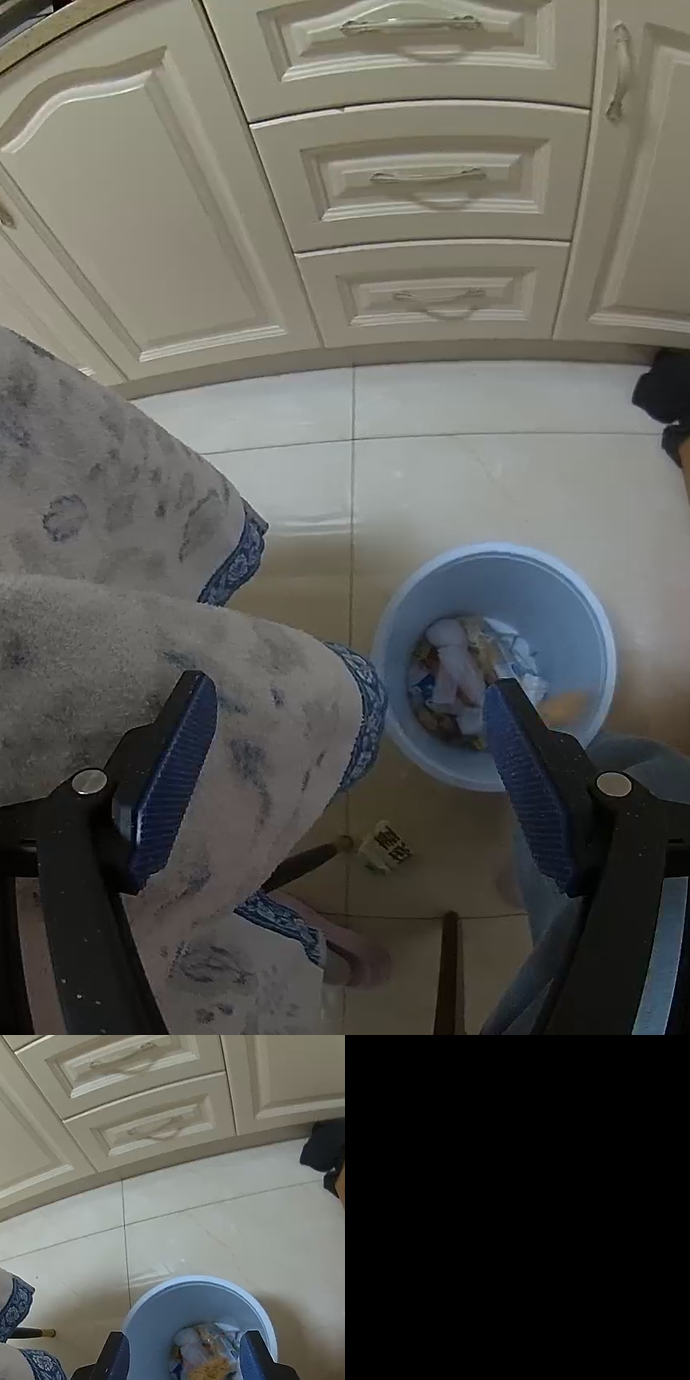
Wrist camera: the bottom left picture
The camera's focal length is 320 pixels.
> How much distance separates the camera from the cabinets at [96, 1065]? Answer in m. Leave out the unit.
0.618
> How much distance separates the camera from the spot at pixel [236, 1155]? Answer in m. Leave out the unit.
0.926
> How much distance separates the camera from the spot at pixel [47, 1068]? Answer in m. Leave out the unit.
0.595
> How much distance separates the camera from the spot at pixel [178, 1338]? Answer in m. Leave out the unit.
0.635
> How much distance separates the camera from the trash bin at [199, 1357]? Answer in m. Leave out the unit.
0.605
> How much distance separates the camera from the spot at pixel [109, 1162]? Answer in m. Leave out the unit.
0.882
